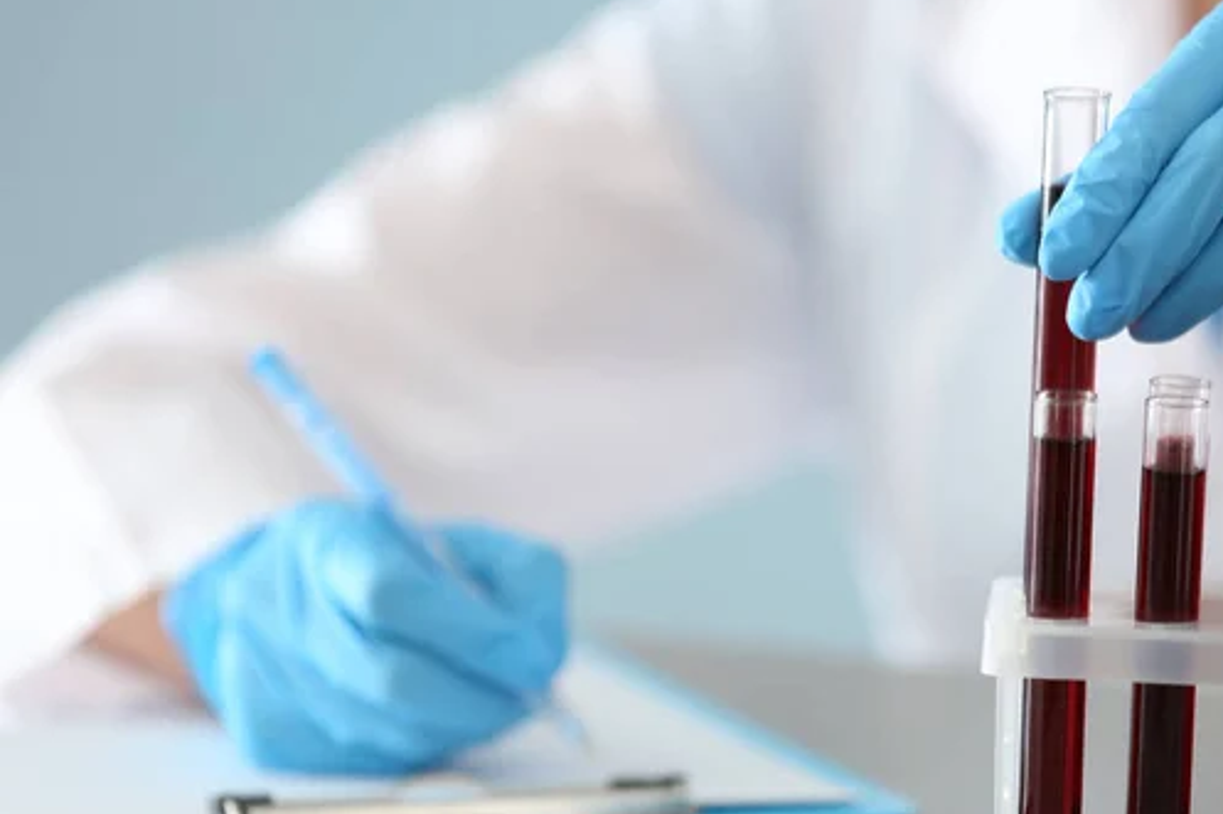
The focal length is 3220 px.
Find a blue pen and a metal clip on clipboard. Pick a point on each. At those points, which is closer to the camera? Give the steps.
Blue pen: at (365, 485), depth ≈ 87.3 cm
Metal clip on clipboard: at (461, 812), depth ≈ 76.8 cm
Comparison: 76.8 < 87.3
Answer: metal clip on clipboard
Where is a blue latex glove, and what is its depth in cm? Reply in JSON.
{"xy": [370, 640], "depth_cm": 81.6}
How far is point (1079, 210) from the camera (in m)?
0.642
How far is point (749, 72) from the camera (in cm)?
114.2
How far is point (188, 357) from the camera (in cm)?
100.9
